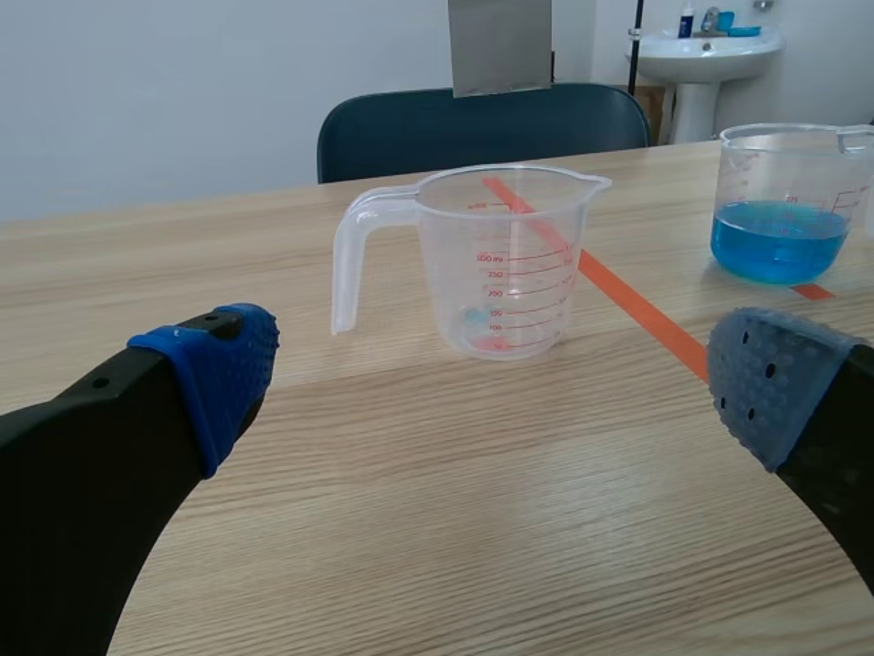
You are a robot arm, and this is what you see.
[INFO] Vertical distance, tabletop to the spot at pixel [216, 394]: 11 cm
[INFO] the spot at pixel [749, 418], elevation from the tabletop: 10 cm
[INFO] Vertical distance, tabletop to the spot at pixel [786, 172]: 7 cm
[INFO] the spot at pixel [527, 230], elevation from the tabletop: 8 cm
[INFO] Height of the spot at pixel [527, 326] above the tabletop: 2 cm
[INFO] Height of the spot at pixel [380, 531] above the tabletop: 0 cm
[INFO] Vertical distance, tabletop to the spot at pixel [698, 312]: 0 cm
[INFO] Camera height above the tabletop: 16 cm
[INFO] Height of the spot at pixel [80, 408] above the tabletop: 12 cm
